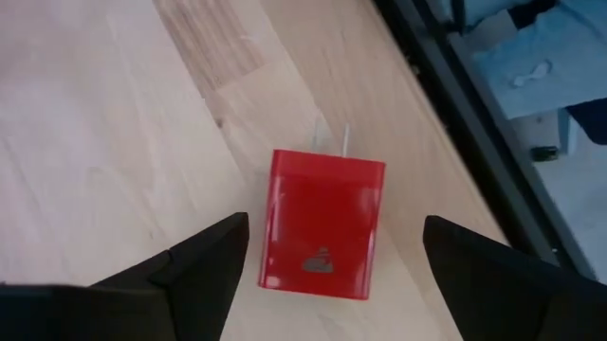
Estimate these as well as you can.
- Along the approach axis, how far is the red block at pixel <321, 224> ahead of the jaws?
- 0.009 metres
